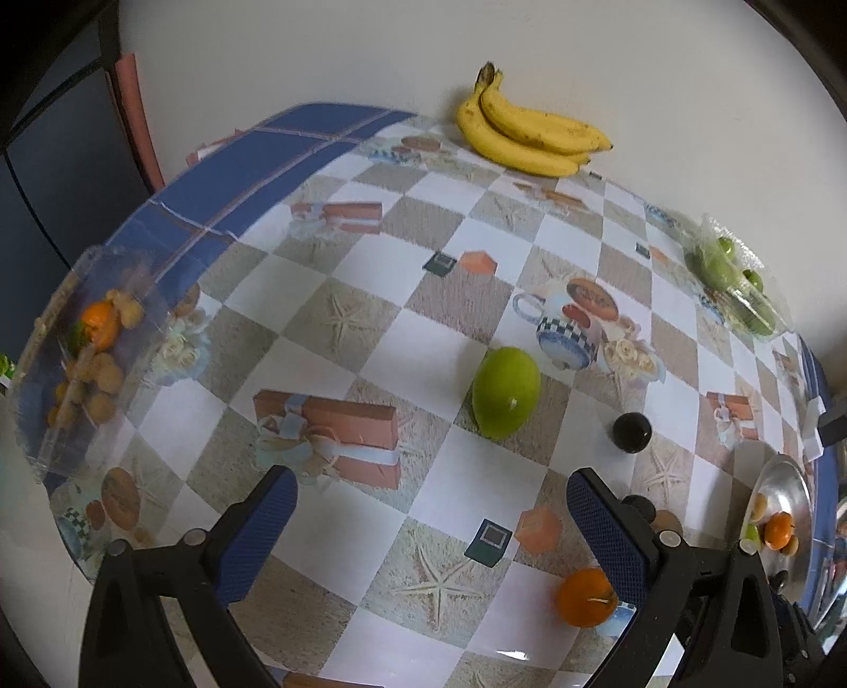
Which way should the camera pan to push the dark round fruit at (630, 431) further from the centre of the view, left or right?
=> left
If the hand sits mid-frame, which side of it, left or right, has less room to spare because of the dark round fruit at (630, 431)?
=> right
